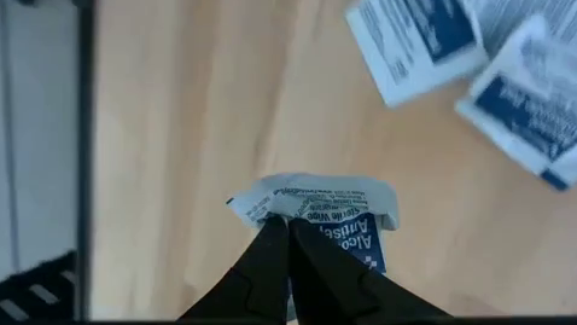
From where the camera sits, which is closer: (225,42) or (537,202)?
(537,202)

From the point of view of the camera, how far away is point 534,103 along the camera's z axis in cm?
15.0

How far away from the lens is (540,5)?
147 mm

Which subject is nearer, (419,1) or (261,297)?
(261,297)

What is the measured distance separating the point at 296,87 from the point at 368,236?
0.116 m

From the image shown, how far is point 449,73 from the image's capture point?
17.1 cm

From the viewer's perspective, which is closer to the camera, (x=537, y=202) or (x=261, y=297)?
(x=261, y=297)

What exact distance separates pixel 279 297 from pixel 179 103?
0.211 m

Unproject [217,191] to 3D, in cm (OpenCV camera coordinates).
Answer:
(-4.8, 2.0, 26.2)

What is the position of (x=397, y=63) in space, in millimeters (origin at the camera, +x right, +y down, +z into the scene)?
(48, -44, 180)

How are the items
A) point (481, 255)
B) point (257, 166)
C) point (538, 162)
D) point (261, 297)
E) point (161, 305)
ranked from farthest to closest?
1. point (161, 305)
2. point (257, 166)
3. point (481, 255)
4. point (538, 162)
5. point (261, 297)

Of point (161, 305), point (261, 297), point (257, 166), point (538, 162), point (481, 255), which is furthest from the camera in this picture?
point (161, 305)

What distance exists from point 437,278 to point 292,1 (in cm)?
15.9

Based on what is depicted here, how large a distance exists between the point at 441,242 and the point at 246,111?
0.126 metres

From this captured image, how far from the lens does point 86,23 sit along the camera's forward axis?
0.269 meters

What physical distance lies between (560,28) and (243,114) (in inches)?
5.98

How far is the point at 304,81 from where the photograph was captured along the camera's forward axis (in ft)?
0.690

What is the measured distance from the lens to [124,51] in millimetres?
263

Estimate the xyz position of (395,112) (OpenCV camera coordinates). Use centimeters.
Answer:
(5.0, -2.3, 19.3)

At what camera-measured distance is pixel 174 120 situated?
262mm

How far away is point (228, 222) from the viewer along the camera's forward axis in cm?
26.6

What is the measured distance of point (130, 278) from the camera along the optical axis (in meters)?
0.341

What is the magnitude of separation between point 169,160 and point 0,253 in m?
2.222
